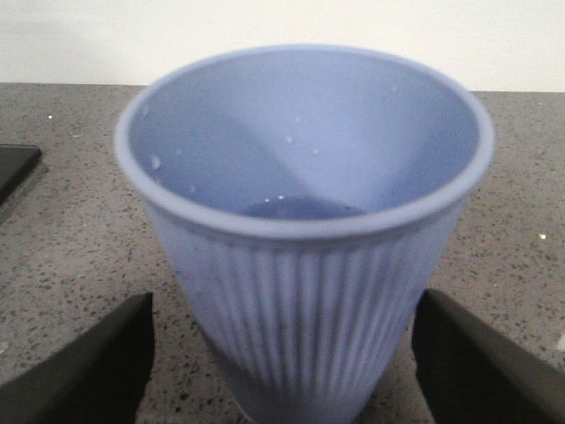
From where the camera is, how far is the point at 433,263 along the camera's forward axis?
0.106m

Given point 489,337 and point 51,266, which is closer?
point 489,337

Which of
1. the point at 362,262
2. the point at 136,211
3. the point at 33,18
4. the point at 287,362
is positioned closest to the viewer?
the point at 362,262

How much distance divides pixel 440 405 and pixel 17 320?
17.4 cm

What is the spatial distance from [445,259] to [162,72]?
0.883 feet

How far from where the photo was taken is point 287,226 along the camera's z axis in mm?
72

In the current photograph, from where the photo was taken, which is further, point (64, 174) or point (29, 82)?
point (29, 82)

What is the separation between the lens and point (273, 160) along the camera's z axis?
0.467ft

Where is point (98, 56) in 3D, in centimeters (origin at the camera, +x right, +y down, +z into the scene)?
(-14.7, -12.5, 35.8)

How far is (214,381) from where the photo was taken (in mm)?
168

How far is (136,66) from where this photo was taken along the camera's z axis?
0.362 metres

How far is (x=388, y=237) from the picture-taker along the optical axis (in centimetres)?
7.4

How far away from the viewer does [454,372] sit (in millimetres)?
93

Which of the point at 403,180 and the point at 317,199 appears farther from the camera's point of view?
the point at 317,199

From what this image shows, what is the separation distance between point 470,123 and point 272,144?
62 millimetres

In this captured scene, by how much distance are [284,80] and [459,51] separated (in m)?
0.251

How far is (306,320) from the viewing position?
0.088m

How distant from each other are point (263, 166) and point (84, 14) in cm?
27.7

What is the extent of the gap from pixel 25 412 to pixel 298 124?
0.101 meters

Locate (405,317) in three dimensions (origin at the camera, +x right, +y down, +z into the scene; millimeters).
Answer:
(29, 25, 106)

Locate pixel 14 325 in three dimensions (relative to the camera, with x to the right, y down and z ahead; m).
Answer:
(-0.113, 0.048, 0.191)

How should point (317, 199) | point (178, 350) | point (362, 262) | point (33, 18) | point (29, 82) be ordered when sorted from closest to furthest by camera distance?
1. point (362, 262)
2. point (317, 199)
3. point (178, 350)
4. point (33, 18)
5. point (29, 82)

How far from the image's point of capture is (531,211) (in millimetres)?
242
